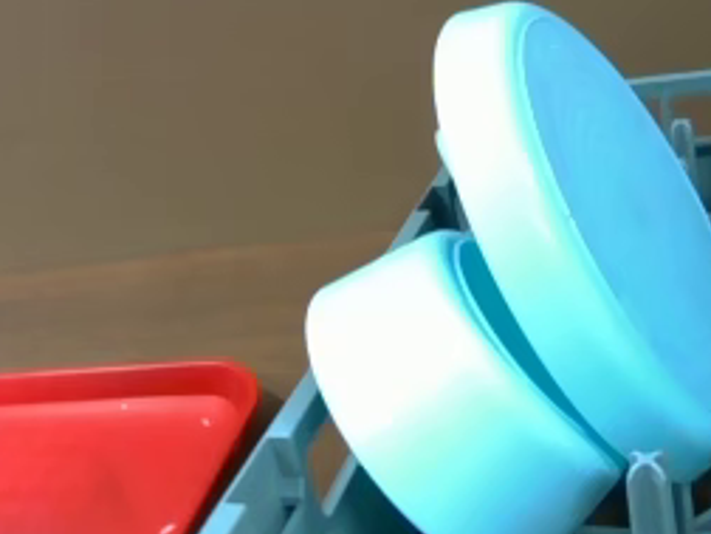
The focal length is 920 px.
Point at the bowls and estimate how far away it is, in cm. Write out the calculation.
Position in the image: (466, 425)
Edge pixels: (368, 472), (522, 368)
Span in the image = sqrt((522 - 368)^2 + (472 - 368)^2) = 186 px
Physical span ≈ 5.3 cm
Distance = focal length * physical span / span in the image = 920 * 5.3 / 186 = 26.2 cm
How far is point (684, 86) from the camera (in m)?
0.506
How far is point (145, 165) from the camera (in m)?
0.664
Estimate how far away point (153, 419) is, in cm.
48.7
